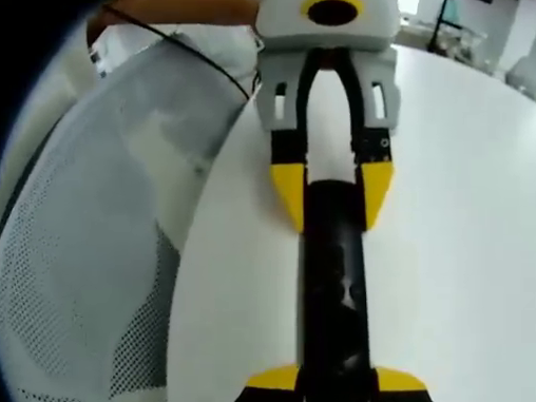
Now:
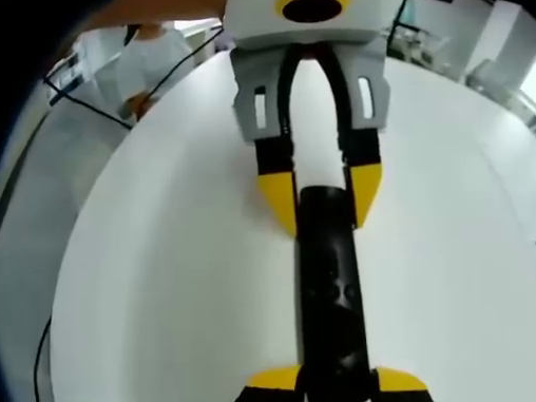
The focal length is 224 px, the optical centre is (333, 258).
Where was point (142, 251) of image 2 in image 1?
[377, 252]
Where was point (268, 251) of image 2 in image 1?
[498, 256]
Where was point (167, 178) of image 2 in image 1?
hidden
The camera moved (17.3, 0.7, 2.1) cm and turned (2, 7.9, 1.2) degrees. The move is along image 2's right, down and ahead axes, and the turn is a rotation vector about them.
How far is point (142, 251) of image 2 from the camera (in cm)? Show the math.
In image 1: (377, 252)
Lens distortion: too large to triangulate
Estimated depth ~ 14.1 cm
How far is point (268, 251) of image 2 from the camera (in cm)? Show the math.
In image 1: (498, 256)
Lens distortion: too large to triangulate
Estimated depth ~ 16.0 cm
